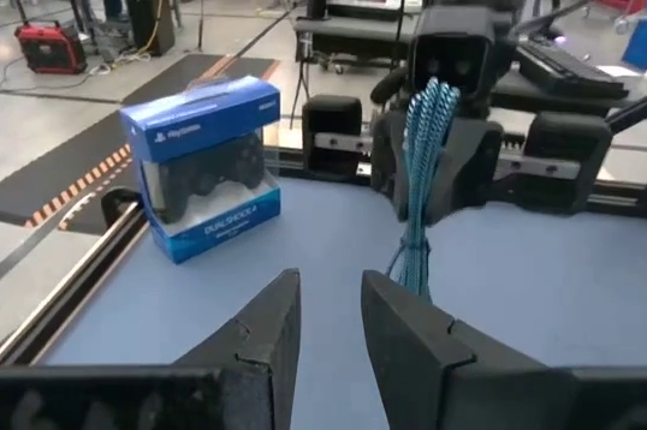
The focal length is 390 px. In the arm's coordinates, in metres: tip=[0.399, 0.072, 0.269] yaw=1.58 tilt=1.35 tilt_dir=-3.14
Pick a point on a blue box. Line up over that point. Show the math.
Blue box: pixel (195, 135)
Going straight down, the gripper lands: below the picture
Offset right in the picture ≈ -0.130 m
Offset up in the picture ≈ 0.359 m
Picture right, in the arm's axes = (cos(yaw), sin(yaw)) = (cos(1.58), sin(1.58)) = (-0.009, 1.000)
Picture up, in the arm's axes = (-sin(yaw), cos(yaw)) = (-1.000, -0.009)
Move = offset right * picture right + offset up * picture up = -0.130 * (-0.009, 1.000) + 0.359 * (-1.000, -0.009) = (-0.358, -0.133) m
Target = tip + move = (0.399, 0.072) + (-0.358, -0.133) = (0.041, -0.061) m
Length of the move = sqrt((-0.358)^2 + (-0.133)^2) = 0.382 m
Lined up before moving (within 0.02 m)? 0.382 >= 0.02, so no
